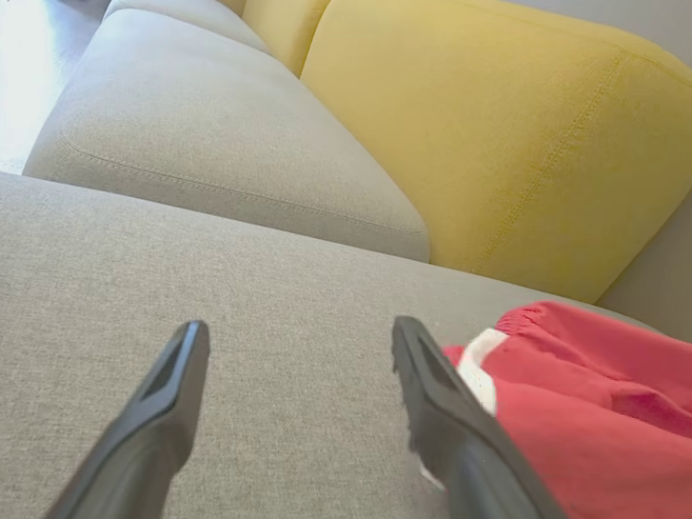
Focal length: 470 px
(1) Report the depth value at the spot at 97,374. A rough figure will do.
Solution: 0.20 m.
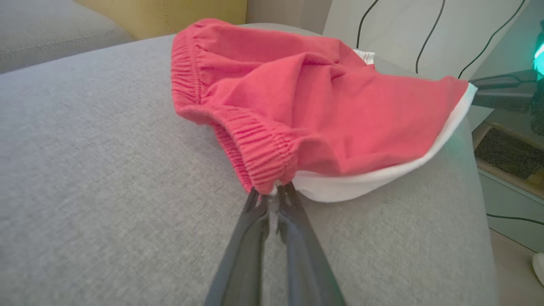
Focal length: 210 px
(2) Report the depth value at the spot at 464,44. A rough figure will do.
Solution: 0.55 m.
